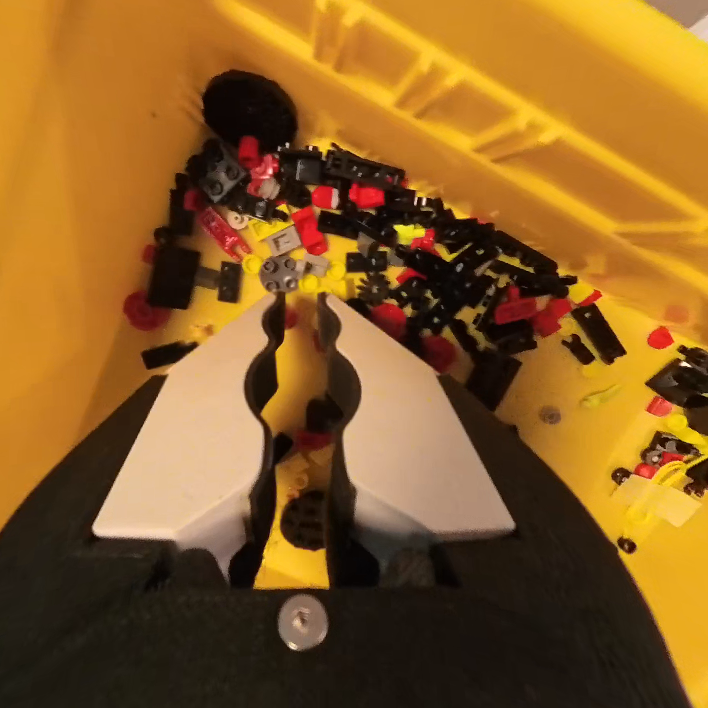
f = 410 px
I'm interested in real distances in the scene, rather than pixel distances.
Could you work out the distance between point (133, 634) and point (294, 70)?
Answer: approx. 127 millimetres
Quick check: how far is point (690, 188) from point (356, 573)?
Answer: approx. 177 millimetres
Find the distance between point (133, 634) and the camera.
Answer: approx. 47 millimetres
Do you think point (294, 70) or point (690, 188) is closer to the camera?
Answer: point (690, 188)
